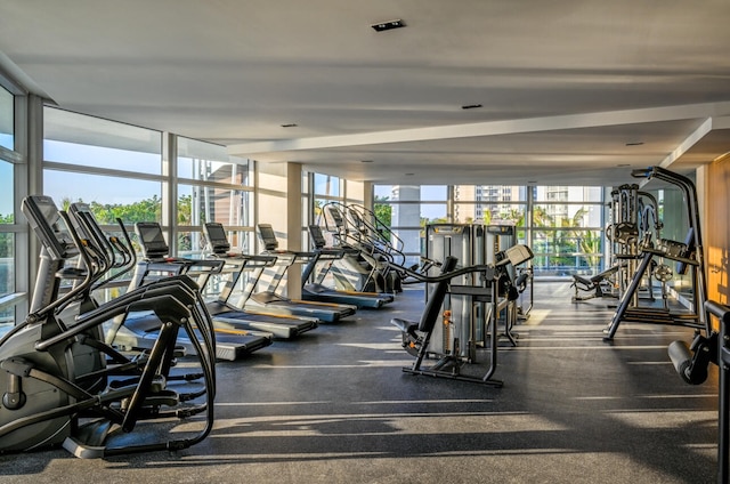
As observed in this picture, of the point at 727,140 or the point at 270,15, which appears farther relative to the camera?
the point at 727,140

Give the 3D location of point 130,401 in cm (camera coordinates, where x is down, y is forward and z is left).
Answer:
(91, 300, 135)

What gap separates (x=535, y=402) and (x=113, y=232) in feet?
17.2

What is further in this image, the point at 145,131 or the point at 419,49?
the point at 145,131

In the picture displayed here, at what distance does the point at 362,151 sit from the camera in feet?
25.7

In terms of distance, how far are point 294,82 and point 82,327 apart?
9.20 feet

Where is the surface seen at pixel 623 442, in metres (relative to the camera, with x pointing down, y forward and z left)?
(1.23, 3.21, -1.59)

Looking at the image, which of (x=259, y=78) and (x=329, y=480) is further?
(x=259, y=78)

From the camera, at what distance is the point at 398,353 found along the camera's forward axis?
551cm

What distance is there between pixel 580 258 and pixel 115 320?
40.2ft

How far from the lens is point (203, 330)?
2.98 m

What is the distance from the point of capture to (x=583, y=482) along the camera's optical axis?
2.70 meters

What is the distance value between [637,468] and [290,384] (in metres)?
2.62

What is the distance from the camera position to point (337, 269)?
1013 centimetres

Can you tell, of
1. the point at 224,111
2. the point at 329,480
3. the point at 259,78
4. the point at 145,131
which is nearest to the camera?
the point at 329,480

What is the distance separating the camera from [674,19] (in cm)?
317

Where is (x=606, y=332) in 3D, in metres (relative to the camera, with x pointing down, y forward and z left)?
(1.12, 6.45, -2.98)

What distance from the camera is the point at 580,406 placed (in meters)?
3.85

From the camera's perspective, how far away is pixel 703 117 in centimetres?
538

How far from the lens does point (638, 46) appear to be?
364cm

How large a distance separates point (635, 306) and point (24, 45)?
752 centimetres

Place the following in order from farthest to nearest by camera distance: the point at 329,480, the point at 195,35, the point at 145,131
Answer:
the point at 145,131 > the point at 195,35 > the point at 329,480

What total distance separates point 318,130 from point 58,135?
10.0ft
